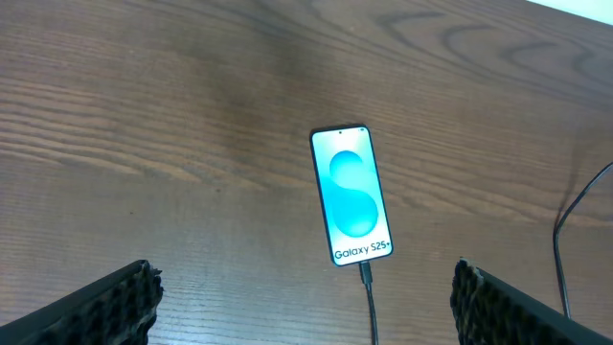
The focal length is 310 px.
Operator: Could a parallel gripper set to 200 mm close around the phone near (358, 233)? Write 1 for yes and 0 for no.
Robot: 1
